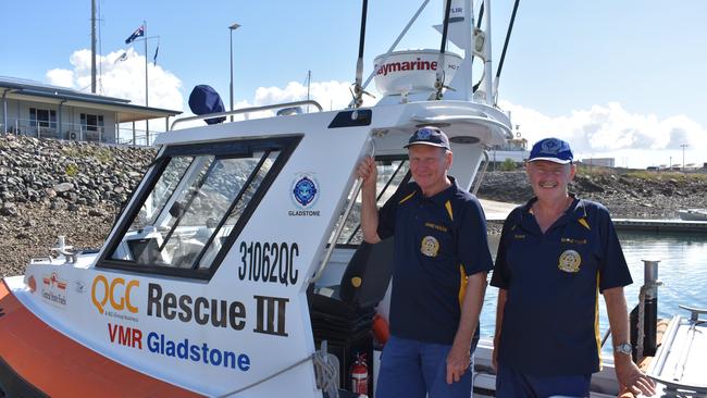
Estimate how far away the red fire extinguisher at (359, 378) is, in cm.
313.1
